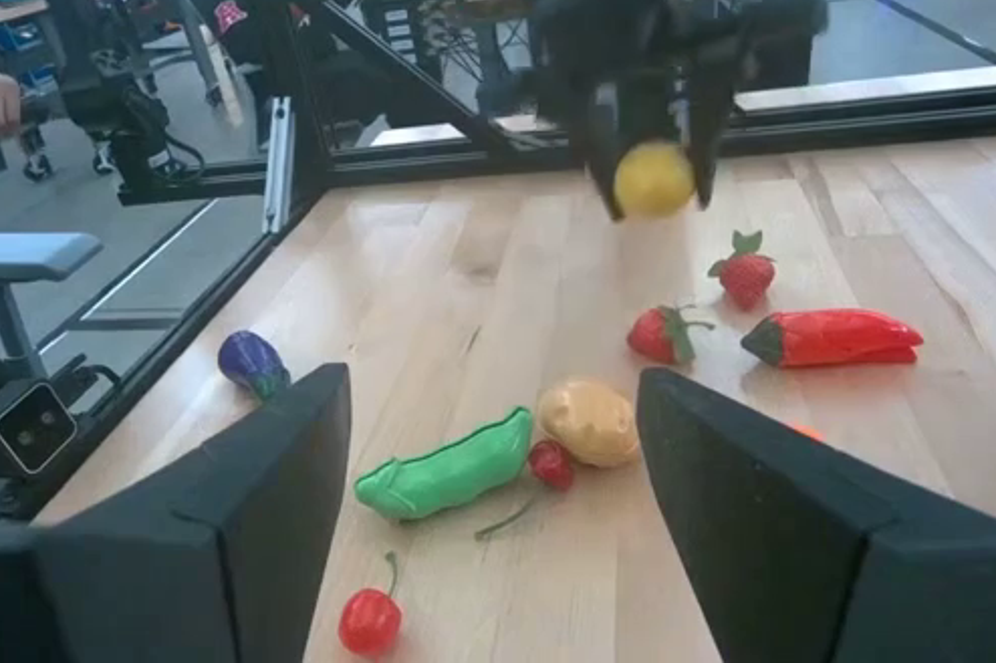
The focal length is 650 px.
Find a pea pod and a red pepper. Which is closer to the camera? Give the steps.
Pea pod: pixel (420, 484), depth ~ 31.3 cm
Red pepper: pixel (817, 337), depth ~ 35.1 cm
Comparison: 31.3 < 35.1
Closer: pea pod
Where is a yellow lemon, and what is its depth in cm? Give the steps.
Location: (652, 176)
Opposite edges: (615, 179), (692, 179)
Span in the image = 692 - 615 = 77 px
Physical span ~ 4.1 cm
Distance from the camera = focal length * physical span / span in the image = 650 * 4.1 / 77 = 34.6 cm
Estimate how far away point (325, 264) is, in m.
0.594
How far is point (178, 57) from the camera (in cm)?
474.5
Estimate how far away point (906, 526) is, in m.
0.057
